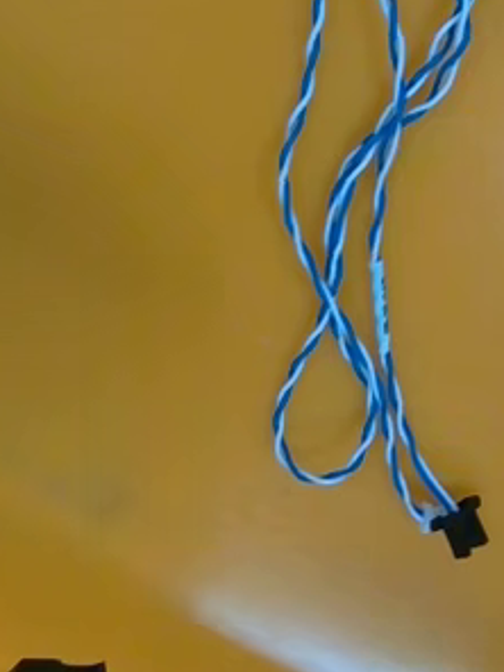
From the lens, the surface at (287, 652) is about 0.223 m away.
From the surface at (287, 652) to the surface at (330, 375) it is 0.075 m.
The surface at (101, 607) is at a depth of 0.219 m.
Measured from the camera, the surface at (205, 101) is 0.170 m away.
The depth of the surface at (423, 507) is 0.204 m.
